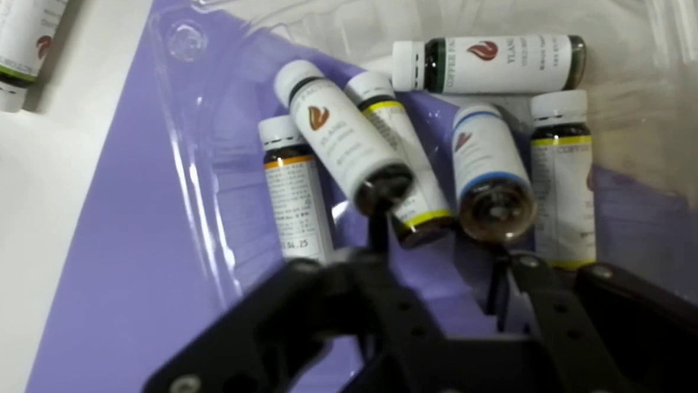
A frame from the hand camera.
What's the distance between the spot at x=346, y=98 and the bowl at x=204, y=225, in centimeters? about 10.3 cm
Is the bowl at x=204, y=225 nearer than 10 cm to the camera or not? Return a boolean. false
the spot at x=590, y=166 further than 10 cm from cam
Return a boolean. true
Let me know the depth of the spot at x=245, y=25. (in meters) about 0.212 m
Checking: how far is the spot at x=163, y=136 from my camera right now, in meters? about 0.222 m
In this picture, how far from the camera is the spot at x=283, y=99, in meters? about 0.198 m
